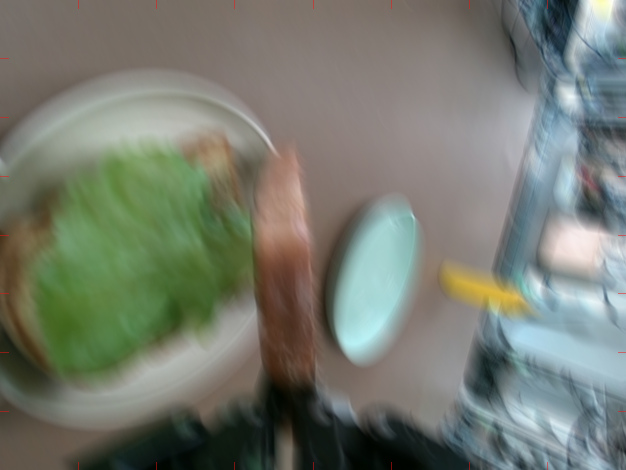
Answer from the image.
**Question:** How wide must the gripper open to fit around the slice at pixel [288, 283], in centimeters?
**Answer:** 1.9

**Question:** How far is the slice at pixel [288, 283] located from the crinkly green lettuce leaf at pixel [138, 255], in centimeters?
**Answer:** 9.9

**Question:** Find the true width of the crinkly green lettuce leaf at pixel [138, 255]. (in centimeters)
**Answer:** 12.4

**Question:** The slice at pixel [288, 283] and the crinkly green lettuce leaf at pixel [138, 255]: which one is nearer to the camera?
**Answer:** slice

